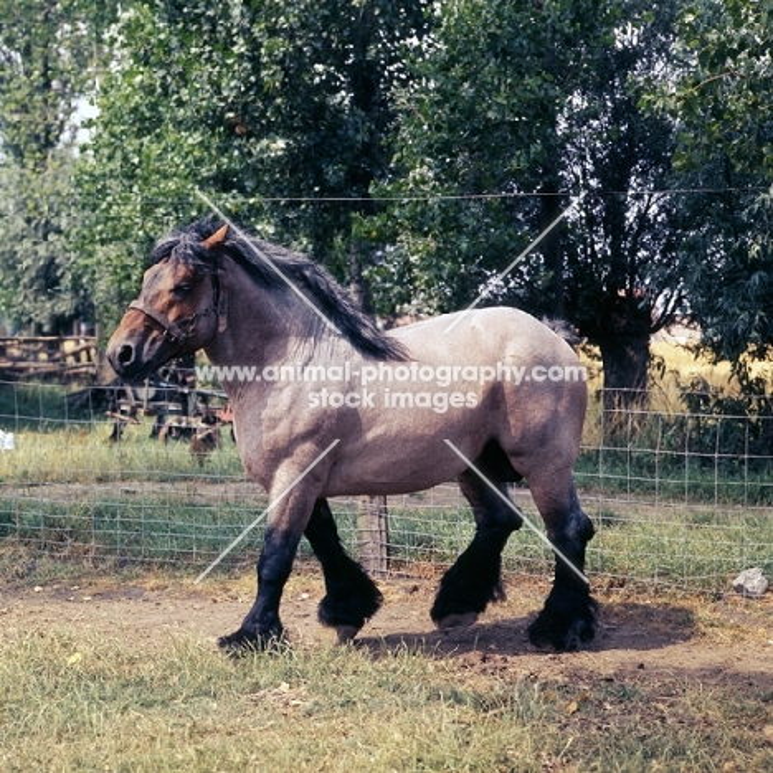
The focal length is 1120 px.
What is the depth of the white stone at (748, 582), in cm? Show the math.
Endpoints: (732, 584), (768, 584)
Real span ≈ 22.6 cm
Span in the image = 768 - 732 = 36 px
Distance from the camera = focal length × real span / span in the image = 1120 × 22.6 / 36 = 703.1 cm
